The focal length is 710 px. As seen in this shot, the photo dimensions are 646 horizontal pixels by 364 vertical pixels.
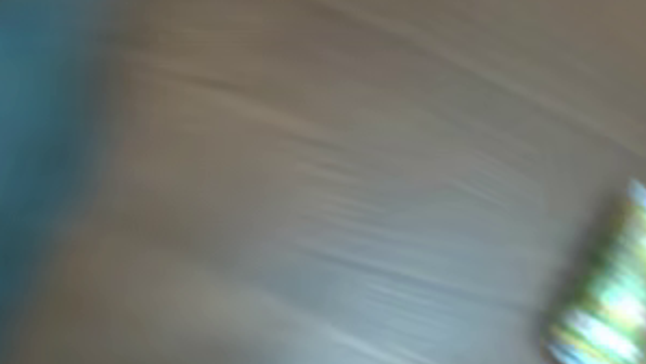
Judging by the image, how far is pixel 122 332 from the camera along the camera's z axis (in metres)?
0.45

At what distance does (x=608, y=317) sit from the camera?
0.45 meters

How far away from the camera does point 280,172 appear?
1.605ft

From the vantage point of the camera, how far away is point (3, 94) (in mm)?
447

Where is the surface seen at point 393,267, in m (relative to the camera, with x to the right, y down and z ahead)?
(0.049, 0.059, 0.482)

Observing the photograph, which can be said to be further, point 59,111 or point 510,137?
point 510,137

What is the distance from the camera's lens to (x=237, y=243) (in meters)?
0.47

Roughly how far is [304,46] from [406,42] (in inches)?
2.95

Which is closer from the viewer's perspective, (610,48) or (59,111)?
(59,111)

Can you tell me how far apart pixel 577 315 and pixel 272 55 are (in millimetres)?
278

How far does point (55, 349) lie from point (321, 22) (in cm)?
28.2

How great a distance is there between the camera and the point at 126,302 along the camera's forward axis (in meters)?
0.46

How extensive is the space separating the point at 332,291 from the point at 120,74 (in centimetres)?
20.1

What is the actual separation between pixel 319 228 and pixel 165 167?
10.8cm

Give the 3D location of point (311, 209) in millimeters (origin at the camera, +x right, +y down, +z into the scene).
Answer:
(-7, 19, 485)

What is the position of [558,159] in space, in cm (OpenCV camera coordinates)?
(17.7, -1.7, 51.9)

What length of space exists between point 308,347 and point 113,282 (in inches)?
5.13

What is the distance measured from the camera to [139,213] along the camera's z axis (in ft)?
1.54

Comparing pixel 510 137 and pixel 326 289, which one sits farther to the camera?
pixel 510 137

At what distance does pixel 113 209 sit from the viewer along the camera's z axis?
469 mm

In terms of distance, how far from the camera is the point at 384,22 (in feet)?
1.73
